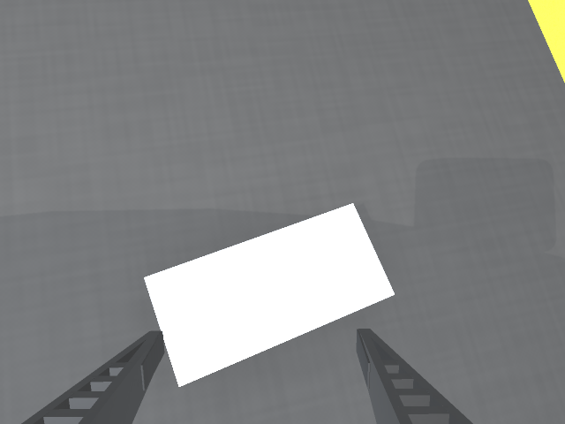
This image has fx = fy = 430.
Depth to the point at (455, 238), please.
A. 2 inches
B. 3 inches
C. 6 inches
D. 10 inches
D.
How far away does the block at (265, 291) sit from the point where this was shot?
A. 3 inches
B. 8 inches
C. 5 inches
D. 13 inches
B.
What is the true 3D distance from the point at (455, 238) to the block at (265, 291)?
A. 5 inches
B. 7 inches
C. 3 inches
A.
Find the distance between the point at (358, 374) and the camera.
A. 17 inches
B. 9 inches
B.
